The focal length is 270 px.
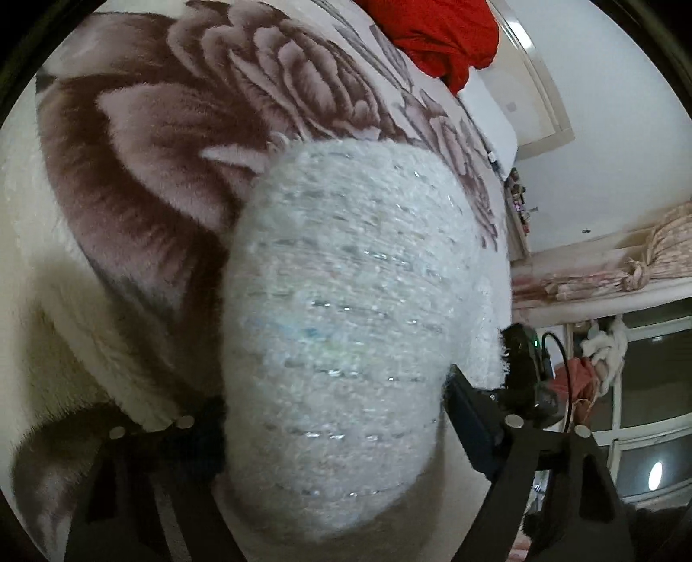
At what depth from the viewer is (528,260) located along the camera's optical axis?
1.424 m

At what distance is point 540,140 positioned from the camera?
38.78 inches

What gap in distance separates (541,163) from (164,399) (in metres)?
1.781

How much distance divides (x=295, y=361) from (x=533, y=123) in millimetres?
1583

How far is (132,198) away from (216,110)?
0.286ft

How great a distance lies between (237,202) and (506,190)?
1423 mm

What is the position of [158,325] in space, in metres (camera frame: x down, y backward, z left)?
(0.016, -0.106, 0.095)

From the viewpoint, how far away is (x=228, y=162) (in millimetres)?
143

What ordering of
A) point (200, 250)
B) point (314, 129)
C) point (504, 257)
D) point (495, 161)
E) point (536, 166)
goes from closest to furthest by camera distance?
point (200, 250), point (314, 129), point (504, 257), point (495, 161), point (536, 166)

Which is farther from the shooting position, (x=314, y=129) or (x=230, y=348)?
(x=314, y=129)

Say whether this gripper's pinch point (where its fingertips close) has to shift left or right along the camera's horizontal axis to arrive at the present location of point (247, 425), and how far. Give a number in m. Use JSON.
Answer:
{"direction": "left", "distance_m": 0.032}

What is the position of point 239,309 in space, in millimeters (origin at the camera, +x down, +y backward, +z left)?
(5, -77, 34)

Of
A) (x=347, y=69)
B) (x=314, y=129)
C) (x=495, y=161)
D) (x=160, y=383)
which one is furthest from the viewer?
(x=495, y=161)

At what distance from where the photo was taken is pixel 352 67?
0.271 m

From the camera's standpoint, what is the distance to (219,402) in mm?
83

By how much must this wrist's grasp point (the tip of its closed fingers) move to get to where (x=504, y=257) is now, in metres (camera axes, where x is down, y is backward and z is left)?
(-0.139, -0.562, -0.459)

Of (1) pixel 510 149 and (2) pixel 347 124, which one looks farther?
(1) pixel 510 149

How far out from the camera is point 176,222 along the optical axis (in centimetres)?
11.7

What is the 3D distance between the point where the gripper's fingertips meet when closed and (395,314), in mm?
57

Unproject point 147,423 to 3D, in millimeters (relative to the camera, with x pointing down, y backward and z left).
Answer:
(64, -89, 99)

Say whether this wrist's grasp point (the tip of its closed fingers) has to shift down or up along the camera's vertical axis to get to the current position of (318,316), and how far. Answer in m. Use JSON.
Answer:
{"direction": "up", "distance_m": 0.028}

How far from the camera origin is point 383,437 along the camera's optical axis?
76 mm

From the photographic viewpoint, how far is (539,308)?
1.190m

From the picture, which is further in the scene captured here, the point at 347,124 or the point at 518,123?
the point at 518,123

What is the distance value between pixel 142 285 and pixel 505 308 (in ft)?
2.310

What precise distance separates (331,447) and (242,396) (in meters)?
0.031

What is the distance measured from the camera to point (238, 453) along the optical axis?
0.232 feet
